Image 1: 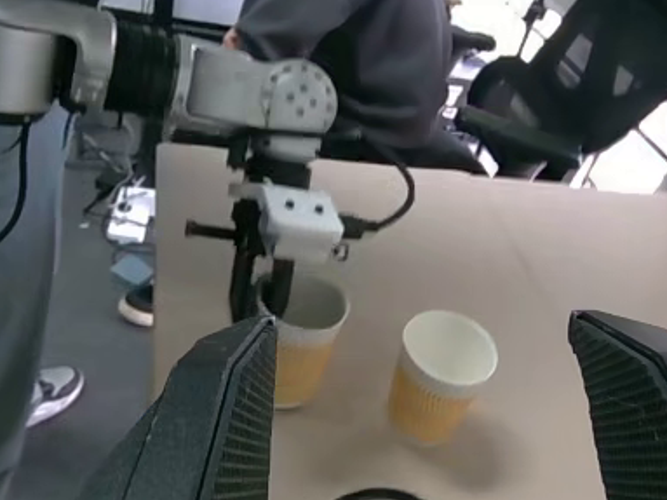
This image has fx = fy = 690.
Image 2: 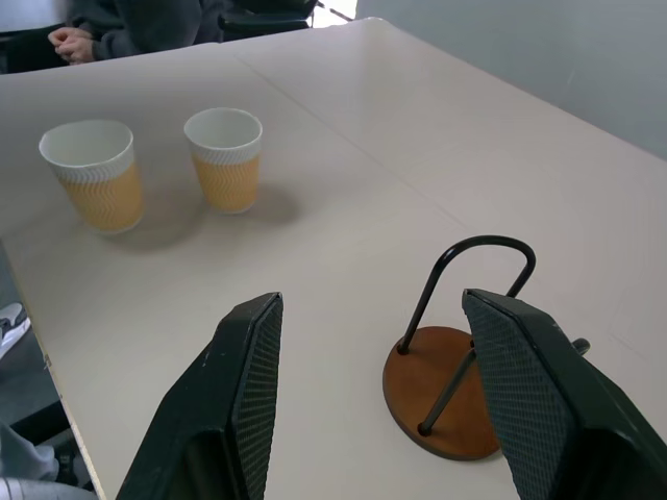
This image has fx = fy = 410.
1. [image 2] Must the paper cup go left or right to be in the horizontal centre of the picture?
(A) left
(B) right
B
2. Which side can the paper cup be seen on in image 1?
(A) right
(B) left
A
